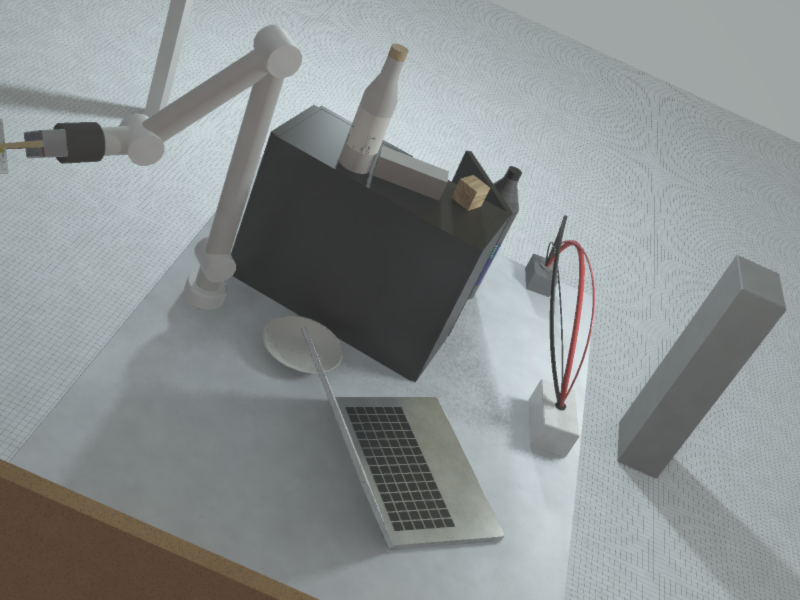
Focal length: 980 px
Prompt: Can you tell how far the spot at <277, 279> is from the camera? Roughly is fine.
Response: About 1.9 m.

Prompt: I need to know: is the plate at <294, 346> over 4 m from the camera? Answer yes or no.
Response: No.

Prompt: What's the depth to the cube at <470, 192>? Roughly is fine.
Response: About 1.7 m.

Prompt: Looking at this photo, would you say the spot at <224, 597> is nearer to the camera than the spot at <297, 460>? Answer yes or no.
Response: Yes.

Prompt: From where the camera is, is the spot at <128, 41> the more distant one compared to the spot at <340, 321>? Answer yes or no.
Response: Yes.

